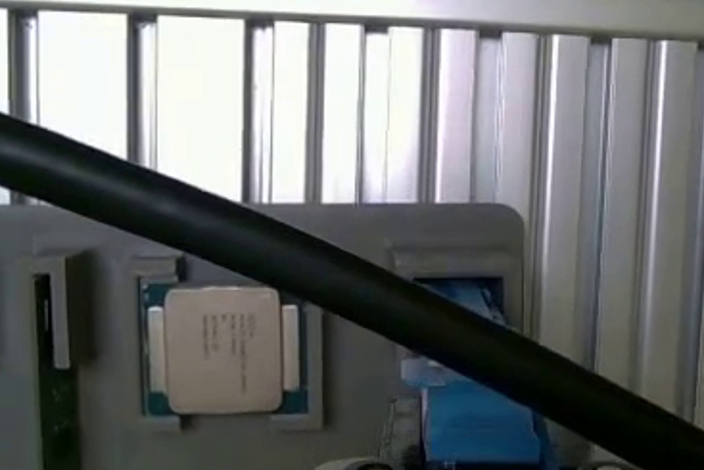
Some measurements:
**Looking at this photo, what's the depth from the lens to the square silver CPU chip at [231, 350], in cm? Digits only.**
24.6

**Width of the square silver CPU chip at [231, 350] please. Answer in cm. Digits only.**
3.8

